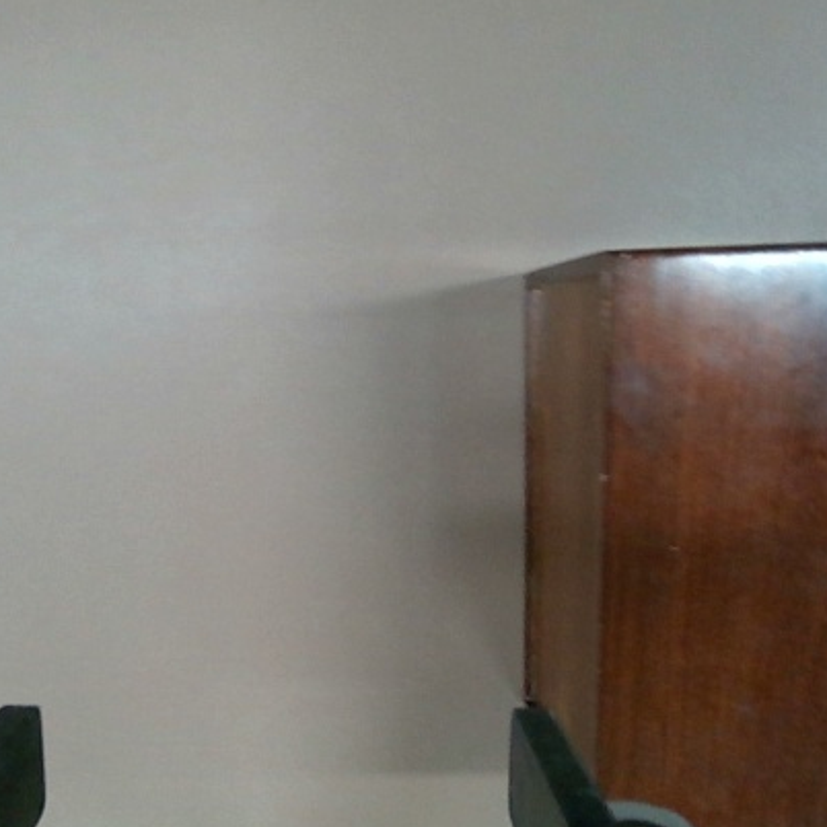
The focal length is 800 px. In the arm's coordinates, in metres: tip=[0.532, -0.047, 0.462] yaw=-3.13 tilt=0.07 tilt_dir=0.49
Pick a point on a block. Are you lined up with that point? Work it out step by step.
Block: at (751, 430)
Spot straight below the gripper: (351, 456)
Error right in the picture ≈ 0.208 m
Error up in the picture ≈ 0.039 m
Picture right, in the arm's axes = (cos(yaw), sin(yaw)) = (cos(-3.13), sin(-3.13)) = (-1.000, -0.012)
Picture up, in the arm's axes = (-sin(yaw), cos(yaw)) = (0.012, -1.000)
Move = error right × picture right + error up × picture up = 0.208 × (-1.000, -0.012) + 0.039 × (0.012, -1.000) = (-0.208, -0.041) m
Target = tip + move = (0.532, -0.047) + (-0.208, -0.041) = (0.324, -0.088) m
Length of the move = √((-0.208)² + (-0.041)²) = 0.212 m
Lined up (within 0.02 m)? 0.212 ≥ 0.02, so no
